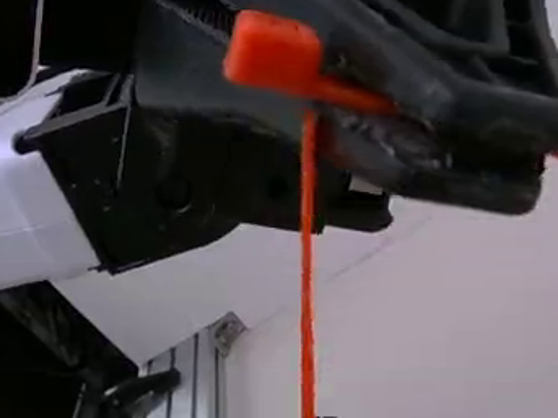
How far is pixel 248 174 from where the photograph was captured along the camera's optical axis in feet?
0.457

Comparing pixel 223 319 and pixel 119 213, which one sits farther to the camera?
pixel 223 319

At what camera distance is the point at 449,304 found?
68.5 centimetres

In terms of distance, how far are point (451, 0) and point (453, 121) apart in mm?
61

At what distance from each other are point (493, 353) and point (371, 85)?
596mm

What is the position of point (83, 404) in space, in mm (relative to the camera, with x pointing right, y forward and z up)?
(-685, 2256, -688)

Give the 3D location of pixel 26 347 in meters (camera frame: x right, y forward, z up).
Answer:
(-0.843, 2.159, -0.464)

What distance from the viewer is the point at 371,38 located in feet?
0.200

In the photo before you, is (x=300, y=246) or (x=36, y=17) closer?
(x=36, y=17)

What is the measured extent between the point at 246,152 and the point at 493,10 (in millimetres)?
66

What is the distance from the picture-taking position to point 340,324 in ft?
2.519

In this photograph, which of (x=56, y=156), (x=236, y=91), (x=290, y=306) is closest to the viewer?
(x=236, y=91)

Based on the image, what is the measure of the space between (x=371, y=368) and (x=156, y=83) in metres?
0.617

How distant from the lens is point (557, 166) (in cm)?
75.3

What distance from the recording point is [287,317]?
84.5cm

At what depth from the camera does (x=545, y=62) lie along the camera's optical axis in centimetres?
6.9

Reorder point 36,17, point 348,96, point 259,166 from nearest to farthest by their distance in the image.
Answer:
point 348,96 < point 36,17 < point 259,166

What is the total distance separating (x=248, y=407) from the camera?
751 millimetres

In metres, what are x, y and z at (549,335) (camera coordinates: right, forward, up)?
(0.251, 0.577, -0.118)

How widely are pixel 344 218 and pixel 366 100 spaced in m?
0.095

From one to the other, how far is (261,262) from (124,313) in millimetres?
195

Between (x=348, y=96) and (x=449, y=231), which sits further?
(x=449, y=231)

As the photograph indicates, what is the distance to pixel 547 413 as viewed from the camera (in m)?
0.520
